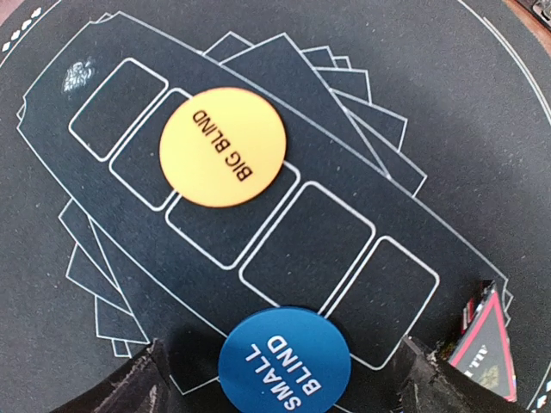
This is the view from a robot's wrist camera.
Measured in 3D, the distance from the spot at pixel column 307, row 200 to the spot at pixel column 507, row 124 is 12.0 centimeters.
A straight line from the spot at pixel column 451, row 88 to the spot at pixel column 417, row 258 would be 8.7 centimeters long.
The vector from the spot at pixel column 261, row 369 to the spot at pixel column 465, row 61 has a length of 17.9 centimeters.
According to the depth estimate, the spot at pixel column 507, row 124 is 12.0 centimeters from the camera.
